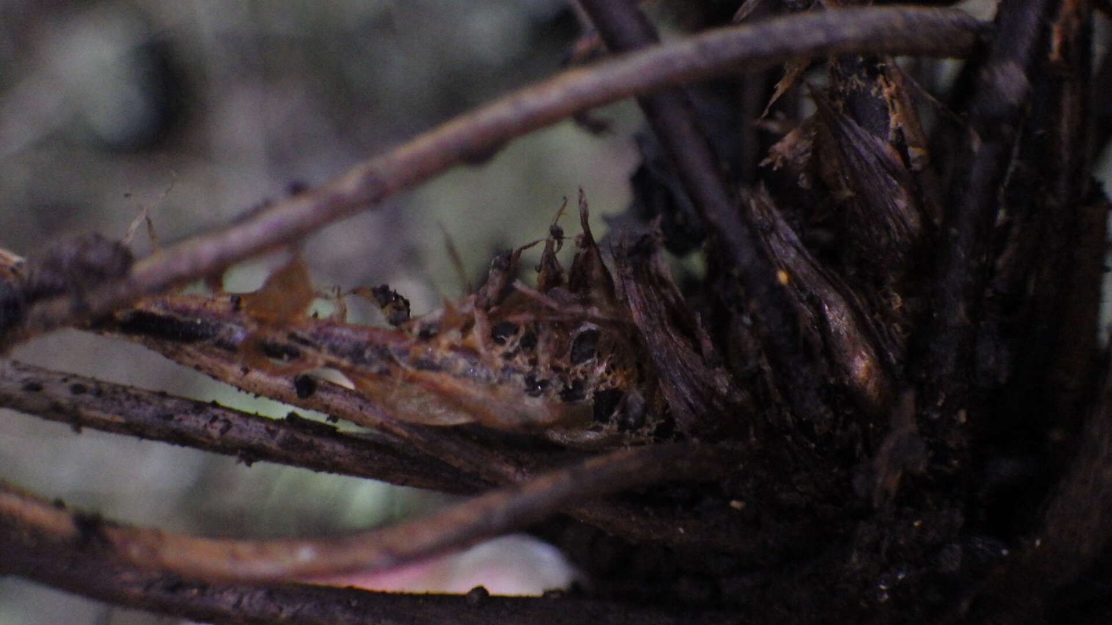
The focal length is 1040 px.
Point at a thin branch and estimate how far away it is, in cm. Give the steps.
Location: (523, 120)
Endpoints: (29, 313), (963, 14)
Size in pixels = √((963 - 29)² + (313 - 14)²) = 981 px
Real size ≈ 8.0 cm
Distance from the camera = focal length · real size / size in pixels = 1040 · 8.0 / 981 = 8.5 cm
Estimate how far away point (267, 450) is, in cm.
11.7
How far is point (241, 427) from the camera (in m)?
0.116
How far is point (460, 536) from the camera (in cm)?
8.0
